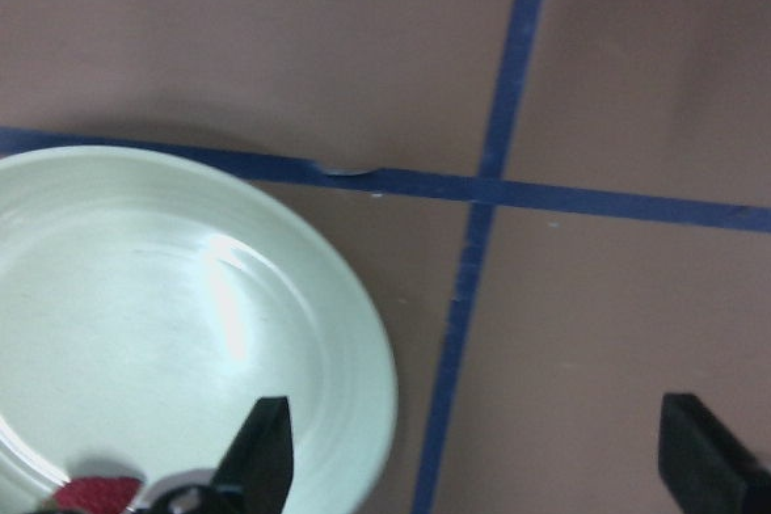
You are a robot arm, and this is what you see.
1. If the plate at (171, 298) were pushed a little toward the right edge of the frame, would it get farther from the centre?
No.
2. Which way should the plate at (171, 298) be pushed to move it toward the middle of the photo, left or right?
Right.
